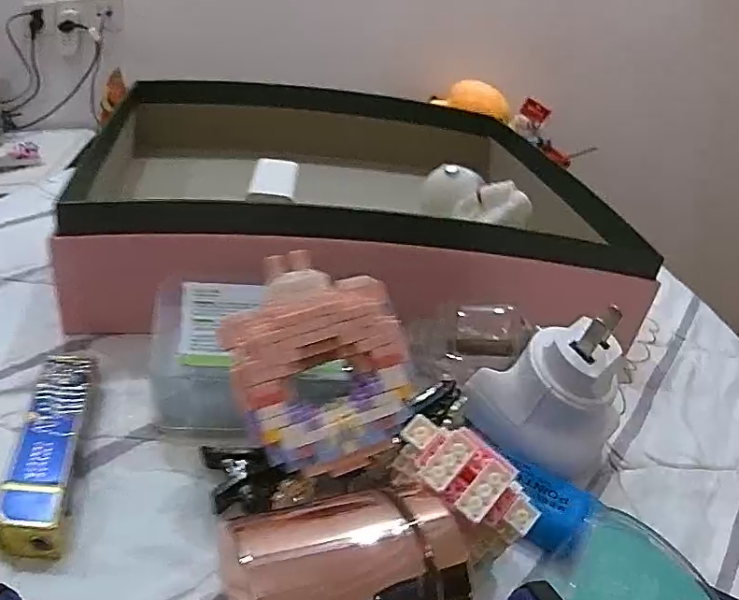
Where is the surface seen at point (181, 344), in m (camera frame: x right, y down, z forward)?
(-0.061, 0.014, 0.181)

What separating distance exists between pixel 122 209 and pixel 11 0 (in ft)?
4.418

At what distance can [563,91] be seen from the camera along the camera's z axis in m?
1.442

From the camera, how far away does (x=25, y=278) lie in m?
0.246

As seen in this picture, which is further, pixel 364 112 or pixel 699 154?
pixel 699 154

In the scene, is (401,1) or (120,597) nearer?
(120,597)

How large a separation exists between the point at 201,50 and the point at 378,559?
137.3 centimetres

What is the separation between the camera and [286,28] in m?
1.266

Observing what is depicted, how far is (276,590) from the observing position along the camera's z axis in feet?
0.344

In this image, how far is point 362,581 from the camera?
0.366 feet

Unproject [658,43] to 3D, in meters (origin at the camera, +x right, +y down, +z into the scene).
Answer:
(0.839, -0.759, 1.379)

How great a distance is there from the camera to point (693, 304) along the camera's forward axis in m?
0.380

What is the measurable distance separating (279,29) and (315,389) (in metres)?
1.310

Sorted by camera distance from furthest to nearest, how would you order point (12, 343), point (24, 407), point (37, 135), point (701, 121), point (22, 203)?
point (701, 121)
point (37, 135)
point (22, 203)
point (12, 343)
point (24, 407)

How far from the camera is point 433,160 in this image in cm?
45.9

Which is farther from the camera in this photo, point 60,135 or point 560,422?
point 60,135

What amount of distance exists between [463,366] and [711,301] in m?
2.082

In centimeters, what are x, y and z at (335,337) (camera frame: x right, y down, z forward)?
(-0.9, 1.1, 16.1)

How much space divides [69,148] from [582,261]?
1233 millimetres

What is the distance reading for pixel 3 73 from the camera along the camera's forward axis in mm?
1152

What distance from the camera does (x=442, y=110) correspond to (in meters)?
0.448

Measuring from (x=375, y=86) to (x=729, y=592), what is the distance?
1371 millimetres

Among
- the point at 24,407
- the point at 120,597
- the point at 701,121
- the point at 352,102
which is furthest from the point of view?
the point at 701,121
